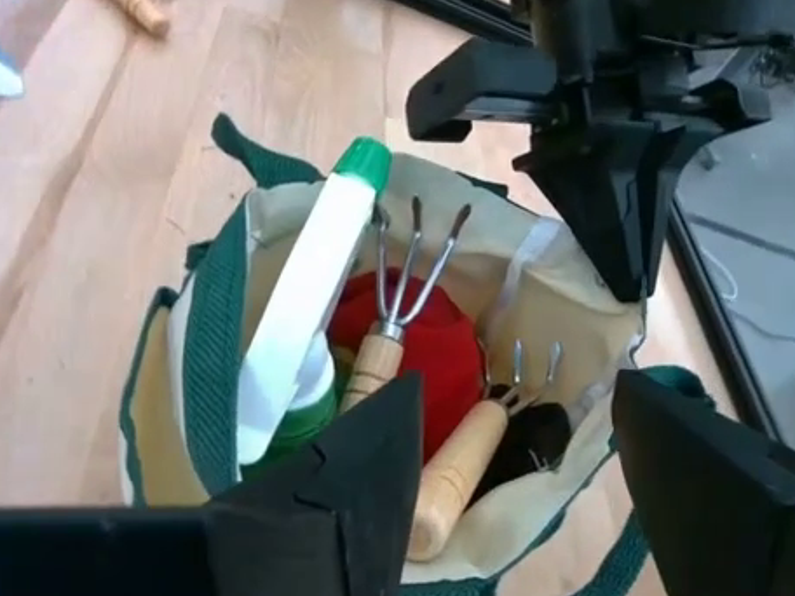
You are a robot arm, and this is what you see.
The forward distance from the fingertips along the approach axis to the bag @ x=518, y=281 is 6.0 in.
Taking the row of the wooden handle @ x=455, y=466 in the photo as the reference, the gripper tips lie above it.
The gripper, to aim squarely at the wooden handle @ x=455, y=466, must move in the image down.
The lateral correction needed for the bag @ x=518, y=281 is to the right.
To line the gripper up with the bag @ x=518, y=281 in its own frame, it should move 0.7 in right and 1.2 in down.
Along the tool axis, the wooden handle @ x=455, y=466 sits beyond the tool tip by 2.9 in.
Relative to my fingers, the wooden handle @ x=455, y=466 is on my left.
